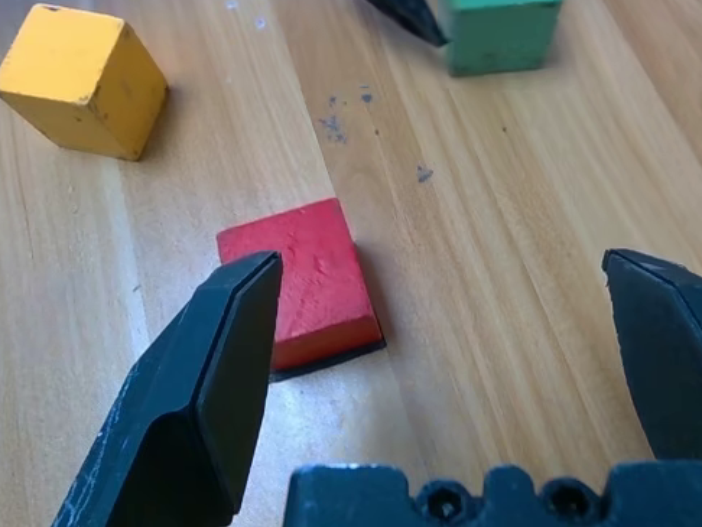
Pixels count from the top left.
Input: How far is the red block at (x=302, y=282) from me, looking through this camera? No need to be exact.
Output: 7 in
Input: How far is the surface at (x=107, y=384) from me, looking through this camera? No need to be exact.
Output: 8 in
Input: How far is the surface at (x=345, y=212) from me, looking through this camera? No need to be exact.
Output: 9 in
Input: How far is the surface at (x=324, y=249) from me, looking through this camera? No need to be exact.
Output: 7 in
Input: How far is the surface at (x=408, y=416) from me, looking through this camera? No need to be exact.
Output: 8 in
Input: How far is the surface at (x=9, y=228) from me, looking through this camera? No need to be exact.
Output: 9 in
